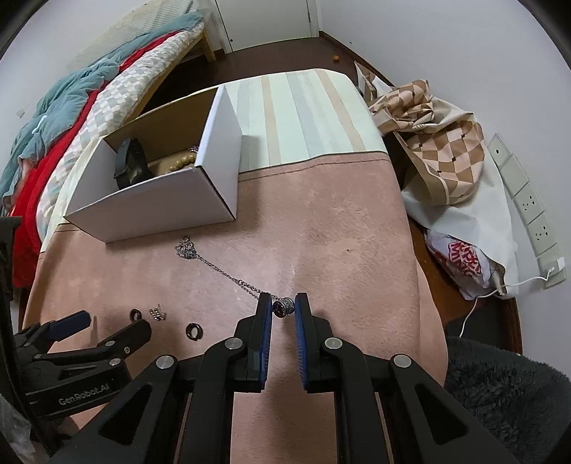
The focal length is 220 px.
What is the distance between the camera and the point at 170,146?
9.36 inches

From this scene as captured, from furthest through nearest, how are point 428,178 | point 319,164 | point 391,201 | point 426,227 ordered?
1. point 426,227
2. point 428,178
3. point 319,164
4. point 391,201

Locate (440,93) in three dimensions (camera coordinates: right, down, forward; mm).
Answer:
(582, -531, 574)

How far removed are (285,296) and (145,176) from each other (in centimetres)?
20.9

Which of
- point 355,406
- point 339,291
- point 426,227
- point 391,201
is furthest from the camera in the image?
point 426,227

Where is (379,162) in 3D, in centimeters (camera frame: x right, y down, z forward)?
(9.0, -6.7, 19.5)

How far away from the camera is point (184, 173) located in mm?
130

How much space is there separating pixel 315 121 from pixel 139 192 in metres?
0.195

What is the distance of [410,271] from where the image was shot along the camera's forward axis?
0.149m

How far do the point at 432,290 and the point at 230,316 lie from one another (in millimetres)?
590

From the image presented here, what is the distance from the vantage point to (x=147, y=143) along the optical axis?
22.5cm

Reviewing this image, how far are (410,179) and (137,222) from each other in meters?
0.648

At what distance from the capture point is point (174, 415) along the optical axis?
0.043m

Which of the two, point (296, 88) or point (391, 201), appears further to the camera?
point (296, 88)

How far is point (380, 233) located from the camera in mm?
165

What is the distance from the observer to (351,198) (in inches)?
7.18

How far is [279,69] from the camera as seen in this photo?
1238mm

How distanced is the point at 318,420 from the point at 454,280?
565 mm

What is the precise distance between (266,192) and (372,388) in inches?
6.83

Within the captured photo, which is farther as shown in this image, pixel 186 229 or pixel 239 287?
pixel 186 229

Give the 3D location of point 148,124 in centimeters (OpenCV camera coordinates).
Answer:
(-15.7, -12.6, 20.2)

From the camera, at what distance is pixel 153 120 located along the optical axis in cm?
20.0
